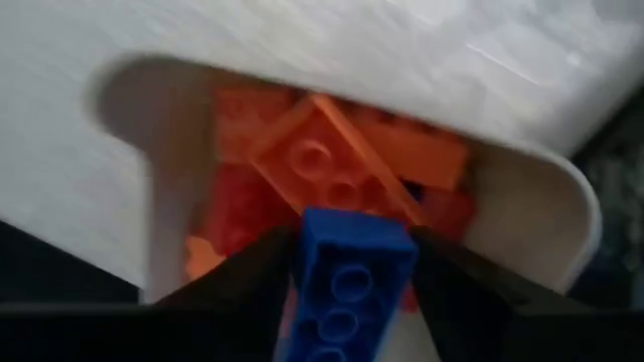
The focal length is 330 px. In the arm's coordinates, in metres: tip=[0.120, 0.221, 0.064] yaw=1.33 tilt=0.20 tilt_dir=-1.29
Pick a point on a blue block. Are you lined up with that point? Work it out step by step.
Blue block: at (347, 287)
Where the gripper would land: (351, 235)
Error right in the picture ≈ 0.001 m
Error up in the picture ≈ -0.001 m
Picture right, in the arm's axes = (cos(yaw), sin(yaw)) = (cos(1.33), sin(1.33)) = (0.238, 0.971)
Picture up, in the arm's axes = (-sin(yaw), cos(yaw)) = (-0.971, 0.238)
Move = error right · picture right + error up · picture up = 0.001 · (0.238, 0.971) + (-0.001) · (-0.971, 0.238) = (0.001, 0.001) m
Goal = tip + move = (0.120, 0.221) + (0.001, 0.001) = (0.121, 0.222) m
Distance to move = √(0.001² + 0.001²) = 0.001 m
Lined up (within 0.02 m)? 0.001 < 0.02, so yes
